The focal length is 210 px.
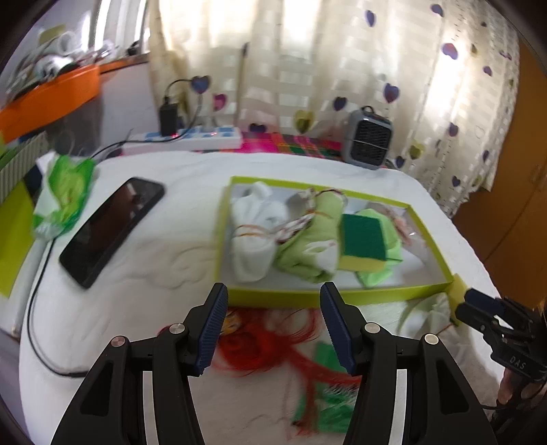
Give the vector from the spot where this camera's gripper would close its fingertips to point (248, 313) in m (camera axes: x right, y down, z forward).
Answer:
(-0.019, 0.032, 0.033)

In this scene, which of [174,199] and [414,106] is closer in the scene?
[174,199]

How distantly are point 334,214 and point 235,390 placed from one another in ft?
0.599

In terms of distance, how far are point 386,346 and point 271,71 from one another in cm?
50.1

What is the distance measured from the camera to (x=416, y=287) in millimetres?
171

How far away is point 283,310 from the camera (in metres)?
0.176

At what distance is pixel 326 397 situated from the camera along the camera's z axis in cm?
12.1

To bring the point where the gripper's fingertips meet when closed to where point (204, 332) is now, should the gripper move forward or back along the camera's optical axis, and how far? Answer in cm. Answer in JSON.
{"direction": "back", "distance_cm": 5.6}

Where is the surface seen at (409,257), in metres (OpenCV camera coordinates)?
(0.190, 0.034, 0.247)

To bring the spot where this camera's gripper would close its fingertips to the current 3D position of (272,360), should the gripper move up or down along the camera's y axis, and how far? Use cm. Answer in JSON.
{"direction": "down", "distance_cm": 6.2}

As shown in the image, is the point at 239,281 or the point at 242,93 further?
the point at 242,93

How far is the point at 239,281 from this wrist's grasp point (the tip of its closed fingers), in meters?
0.050

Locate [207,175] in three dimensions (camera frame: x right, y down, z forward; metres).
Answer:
(-0.097, -0.085, 0.294)

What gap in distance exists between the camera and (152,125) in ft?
1.317

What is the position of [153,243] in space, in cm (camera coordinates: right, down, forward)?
(-12.5, 1.1, 19.6)

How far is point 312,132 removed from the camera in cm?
51.4

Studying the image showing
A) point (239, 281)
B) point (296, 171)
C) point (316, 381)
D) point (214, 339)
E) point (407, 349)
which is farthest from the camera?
point (296, 171)

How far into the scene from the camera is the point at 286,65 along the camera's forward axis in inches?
14.50

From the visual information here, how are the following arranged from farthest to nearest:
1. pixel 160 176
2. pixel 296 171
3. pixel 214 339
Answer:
pixel 296 171 > pixel 160 176 > pixel 214 339

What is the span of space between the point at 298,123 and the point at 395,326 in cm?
50.0

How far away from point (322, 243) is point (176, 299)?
0.449 feet

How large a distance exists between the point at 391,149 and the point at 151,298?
70.8 centimetres

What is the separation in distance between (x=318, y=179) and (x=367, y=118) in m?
0.202

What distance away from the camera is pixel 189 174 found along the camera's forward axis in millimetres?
289

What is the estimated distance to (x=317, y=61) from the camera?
371 millimetres

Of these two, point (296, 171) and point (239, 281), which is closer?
point (239, 281)

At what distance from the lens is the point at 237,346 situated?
140 mm
